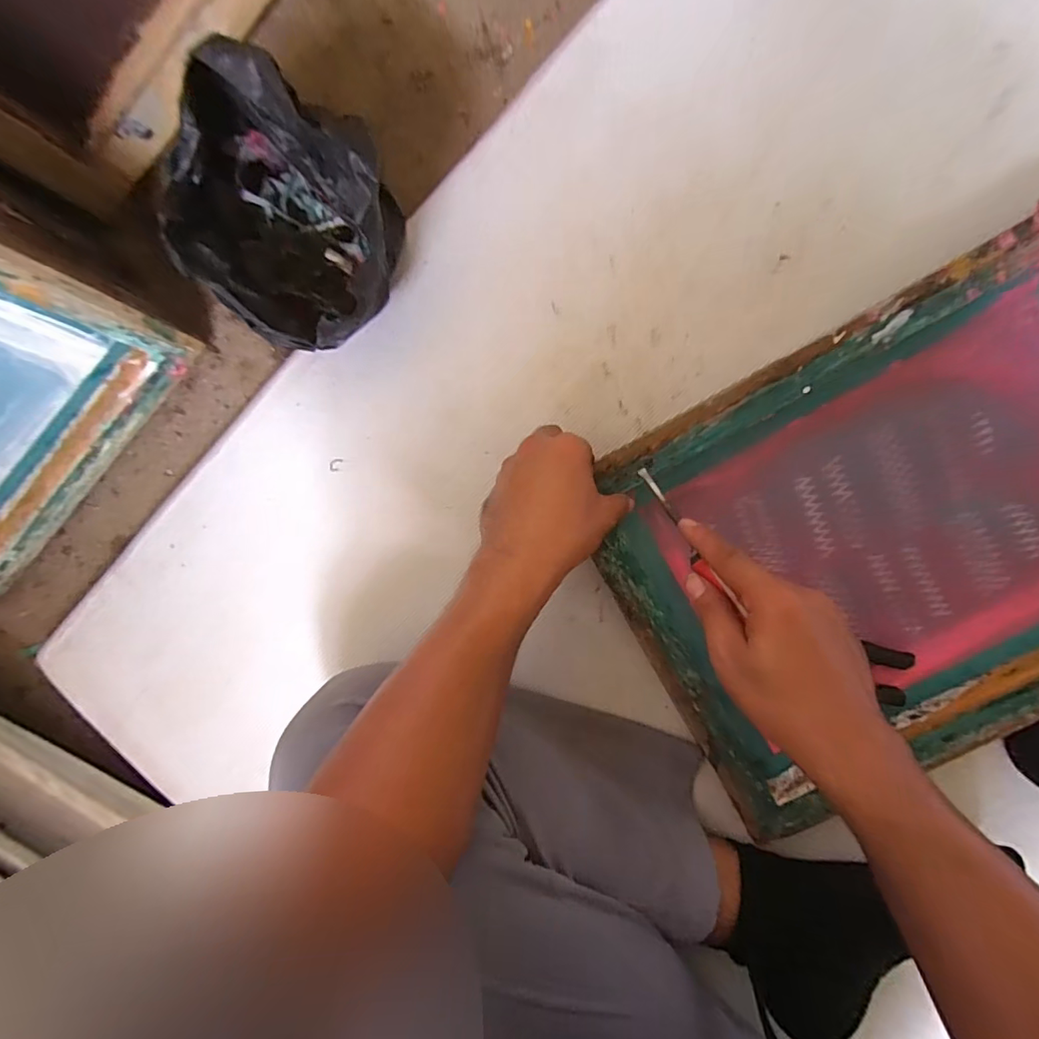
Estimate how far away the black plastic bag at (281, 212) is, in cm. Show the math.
Opposite edges: (272, 56), (274, 346)
Physical size ≈ 21.2 cm
Apparent size = √((274 − 272)² + (346 − 56)²) = 290 px
Focal length ≈ 510 px
Distance from the camera = focal length × physical size / apparent size = 510 × 21.2 / 290 = 37.3 cm
